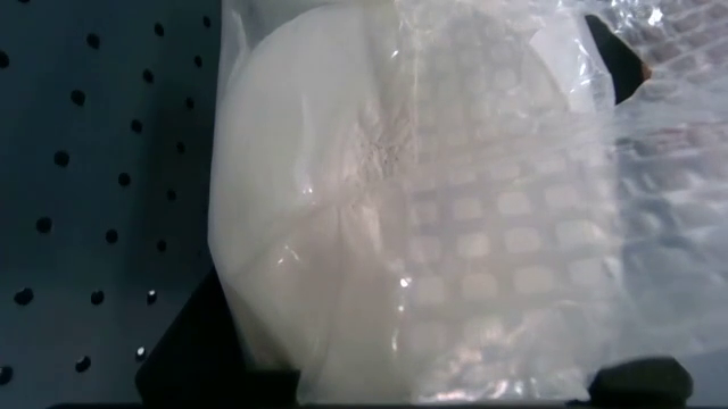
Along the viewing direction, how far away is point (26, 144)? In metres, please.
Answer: 0.137m
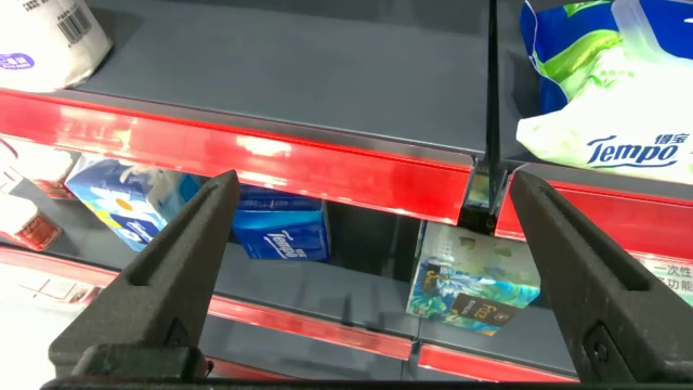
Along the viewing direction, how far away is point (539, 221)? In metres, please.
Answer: 0.106m
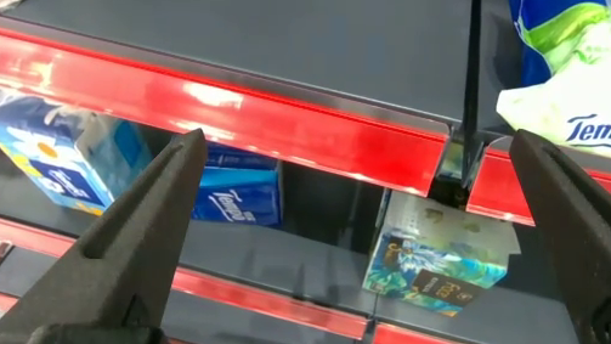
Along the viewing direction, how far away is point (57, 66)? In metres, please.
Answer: 0.268m
